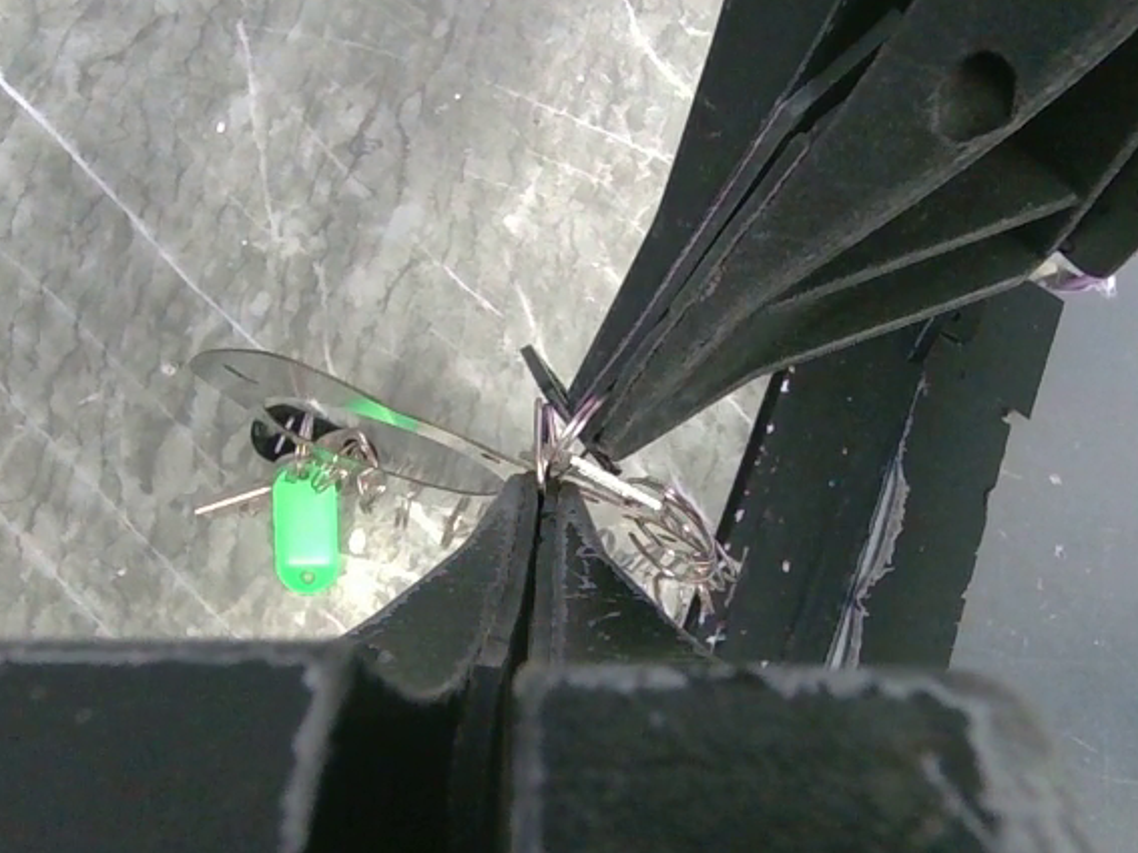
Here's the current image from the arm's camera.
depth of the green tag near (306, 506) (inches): 12.3
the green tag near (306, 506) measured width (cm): 2.2
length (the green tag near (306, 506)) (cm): 4.4
